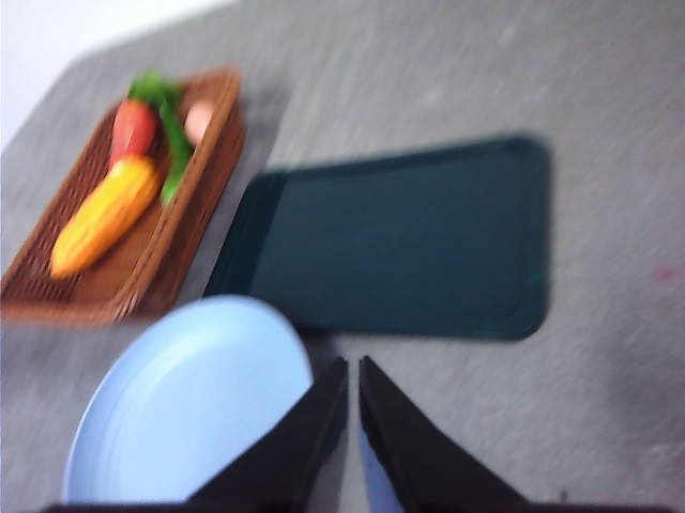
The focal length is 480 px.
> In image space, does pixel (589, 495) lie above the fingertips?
Nope.
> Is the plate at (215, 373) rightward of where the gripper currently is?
Nope.
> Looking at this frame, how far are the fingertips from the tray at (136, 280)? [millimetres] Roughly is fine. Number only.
296
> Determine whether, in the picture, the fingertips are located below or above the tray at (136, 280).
Below.
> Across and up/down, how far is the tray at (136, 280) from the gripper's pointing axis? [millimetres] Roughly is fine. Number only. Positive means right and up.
(-164, -79)
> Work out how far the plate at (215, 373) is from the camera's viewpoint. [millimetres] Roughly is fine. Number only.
364
